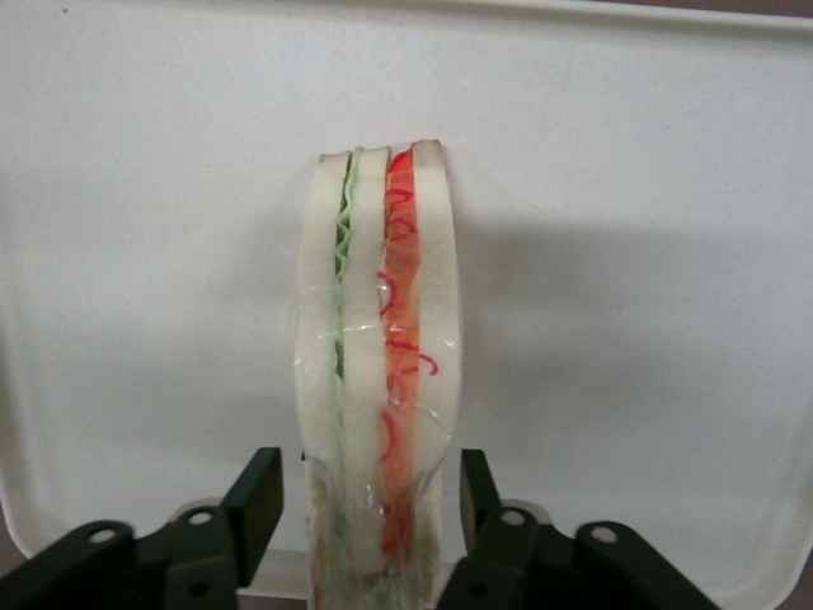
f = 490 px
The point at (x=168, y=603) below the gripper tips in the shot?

yes

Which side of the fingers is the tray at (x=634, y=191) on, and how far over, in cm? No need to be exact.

right 10 centimeters

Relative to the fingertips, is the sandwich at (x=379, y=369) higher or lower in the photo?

higher

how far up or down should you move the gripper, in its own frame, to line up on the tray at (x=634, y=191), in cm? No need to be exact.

up 9 centimeters

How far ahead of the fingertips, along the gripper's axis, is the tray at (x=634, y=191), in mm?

41 millimeters

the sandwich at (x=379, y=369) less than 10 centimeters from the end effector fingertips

yes

